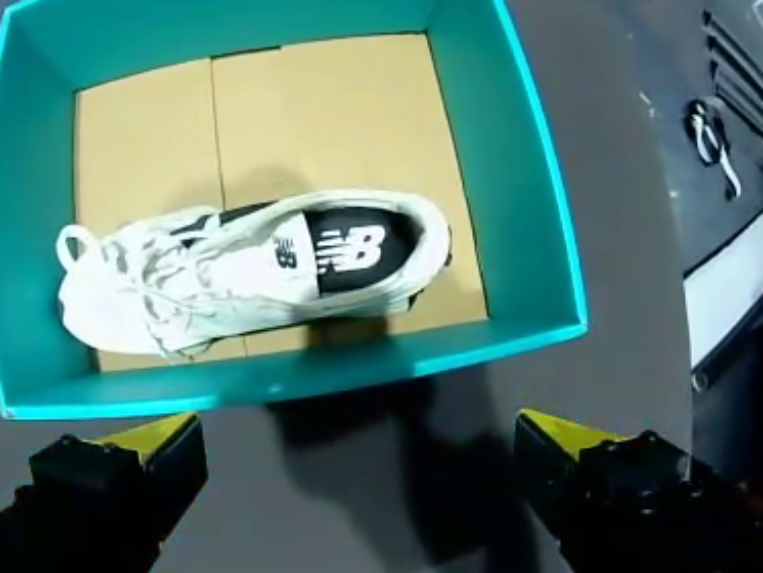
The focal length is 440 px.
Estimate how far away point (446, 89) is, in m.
0.37
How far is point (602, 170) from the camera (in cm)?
40.9
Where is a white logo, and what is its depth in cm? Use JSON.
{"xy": [356, 248], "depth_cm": 31.0}
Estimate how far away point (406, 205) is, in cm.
24.9
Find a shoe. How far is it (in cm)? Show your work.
Pixel: (174, 283)
Edges: (246, 208), (263, 327)
Apparent size = √((263 - 246)² + (327 - 208)²) = 120 px
Real size ≈ 7.4 cm
Depth = focal length · real size / apparent size = 440 · 7.4 / 120 = 27.1 cm
